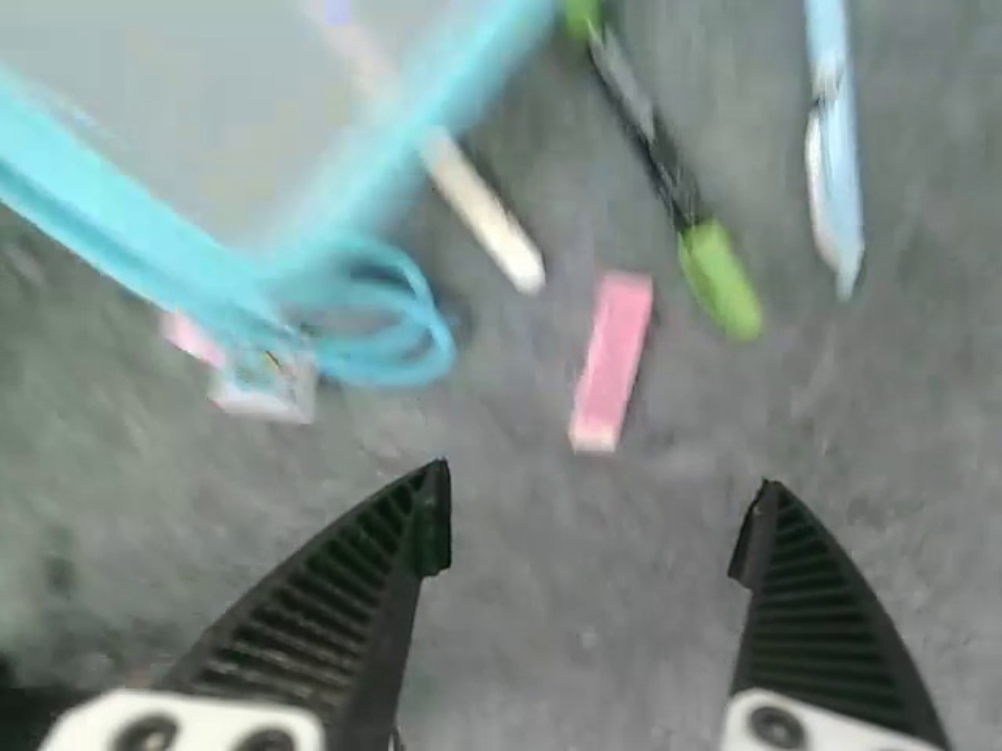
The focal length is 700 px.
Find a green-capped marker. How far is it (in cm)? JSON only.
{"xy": [674, 194], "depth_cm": 23.5}
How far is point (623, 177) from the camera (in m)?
0.235
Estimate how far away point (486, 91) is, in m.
0.226
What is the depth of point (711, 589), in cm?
27.1
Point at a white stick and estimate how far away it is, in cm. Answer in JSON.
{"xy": [478, 212], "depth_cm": 22.6}
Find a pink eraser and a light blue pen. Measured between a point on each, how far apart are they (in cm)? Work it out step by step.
Pink eraser: pixel (611, 360), depth ~ 23.8 cm
Light blue pen: pixel (830, 141), depth ~ 23.1 cm
Offset in the image plane ~ 10.0 cm
Depth offset = 23.8 - 23.1 = 0.7 cm
Straight-line distance = sqrt(offset in the image plane**2 + depth offset**2) = sqrt(10.0**2 + 0.7**2) = 10.0 cm
